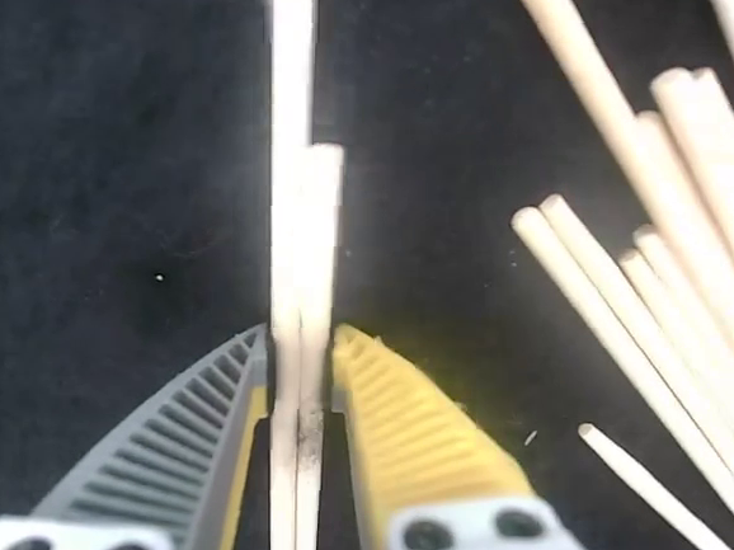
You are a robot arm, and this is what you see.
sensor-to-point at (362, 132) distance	0.085 metres
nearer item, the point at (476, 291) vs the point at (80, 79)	the point at (80, 79)
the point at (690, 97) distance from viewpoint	0.084 metres
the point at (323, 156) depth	0.086 metres
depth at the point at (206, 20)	0.076 metres
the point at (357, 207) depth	0.090 metres
